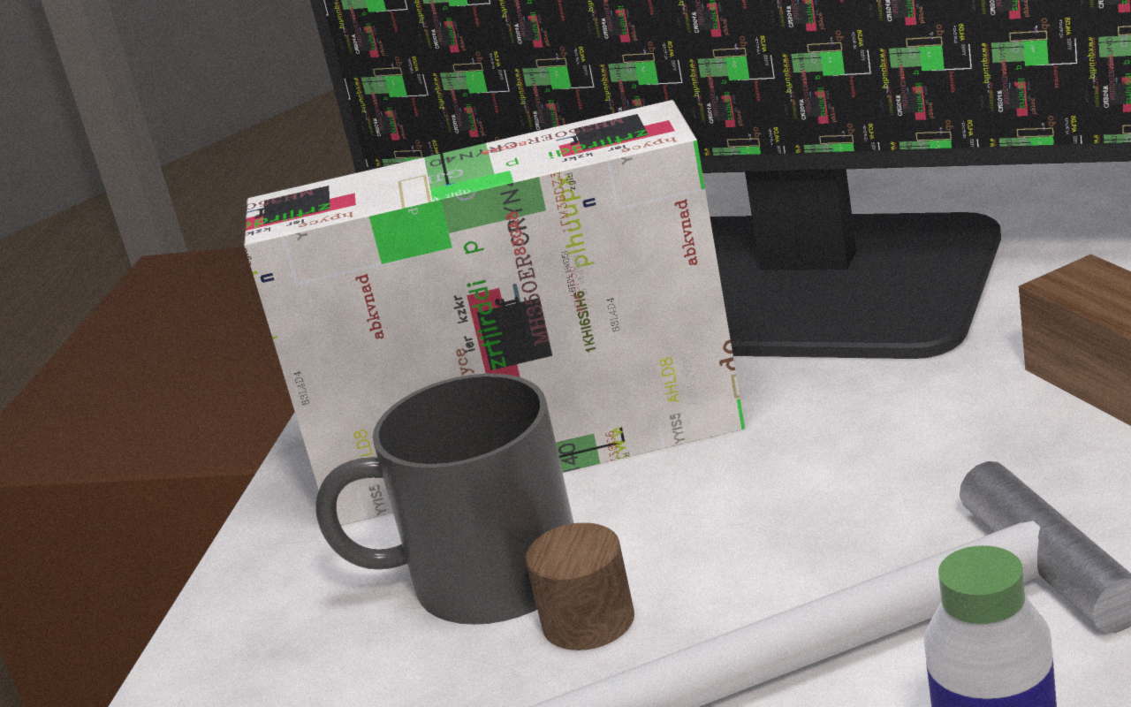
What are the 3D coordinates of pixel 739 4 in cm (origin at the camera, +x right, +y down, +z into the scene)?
(9.8, -19.7, 100.1)

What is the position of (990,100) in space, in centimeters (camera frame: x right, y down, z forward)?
(23.4, -13.9, 97.7)

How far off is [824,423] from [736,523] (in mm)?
97

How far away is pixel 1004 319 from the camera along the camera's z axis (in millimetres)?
1005

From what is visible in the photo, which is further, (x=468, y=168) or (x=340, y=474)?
(x=468, y=168)

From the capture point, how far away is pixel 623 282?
2.968 feet

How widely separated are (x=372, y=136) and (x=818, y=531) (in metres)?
0.434

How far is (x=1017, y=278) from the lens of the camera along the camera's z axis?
3.425ft

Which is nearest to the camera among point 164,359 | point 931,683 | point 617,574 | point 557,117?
point 931,683

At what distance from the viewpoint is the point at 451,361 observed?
0.912 metres

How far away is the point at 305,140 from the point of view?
162.05 inches

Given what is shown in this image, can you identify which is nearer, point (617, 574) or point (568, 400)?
point (617, 574)

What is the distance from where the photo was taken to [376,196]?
0.888 m

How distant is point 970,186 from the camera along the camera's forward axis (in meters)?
1.167

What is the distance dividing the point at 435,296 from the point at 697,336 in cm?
13.9

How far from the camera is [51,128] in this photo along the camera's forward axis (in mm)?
3950

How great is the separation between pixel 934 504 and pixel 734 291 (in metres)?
0.255
